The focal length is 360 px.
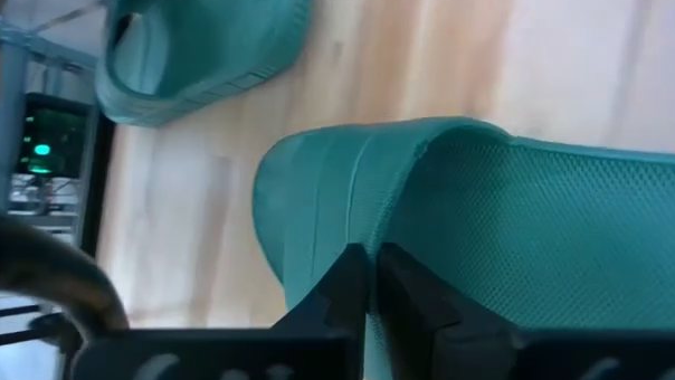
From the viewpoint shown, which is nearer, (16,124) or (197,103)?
(197,103)

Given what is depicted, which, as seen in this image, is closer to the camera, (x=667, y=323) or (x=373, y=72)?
(x=667, y=323)

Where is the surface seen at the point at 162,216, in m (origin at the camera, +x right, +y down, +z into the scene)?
(-0.158, 0.024, 0.327)

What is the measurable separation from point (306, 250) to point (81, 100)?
314.3cm

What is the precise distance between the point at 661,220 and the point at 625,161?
0.83 inches

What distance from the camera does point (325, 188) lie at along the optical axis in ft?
0.436

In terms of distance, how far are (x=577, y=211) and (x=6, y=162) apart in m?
2.803

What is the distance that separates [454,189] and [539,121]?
4.8 cm

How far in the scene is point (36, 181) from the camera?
2.351m

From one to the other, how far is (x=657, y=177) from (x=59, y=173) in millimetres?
2806

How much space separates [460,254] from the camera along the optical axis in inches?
5.35

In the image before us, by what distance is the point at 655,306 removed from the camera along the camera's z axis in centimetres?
11.1

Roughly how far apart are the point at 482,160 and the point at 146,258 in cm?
32.1

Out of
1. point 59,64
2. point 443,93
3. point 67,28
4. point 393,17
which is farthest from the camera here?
point 67,28

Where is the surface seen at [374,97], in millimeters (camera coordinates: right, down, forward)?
(20, -50, 197)

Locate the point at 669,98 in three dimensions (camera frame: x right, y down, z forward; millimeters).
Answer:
(114, -31, 122)

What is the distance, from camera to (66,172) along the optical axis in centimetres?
225.8

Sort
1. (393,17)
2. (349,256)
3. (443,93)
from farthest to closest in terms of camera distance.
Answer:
(393,17)
(443,93)
(349,256)

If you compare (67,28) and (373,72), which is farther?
(67,28)

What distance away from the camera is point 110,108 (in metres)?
0.316

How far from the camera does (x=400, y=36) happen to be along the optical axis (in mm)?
190

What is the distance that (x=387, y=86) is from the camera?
19.3cm

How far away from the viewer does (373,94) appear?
198mm
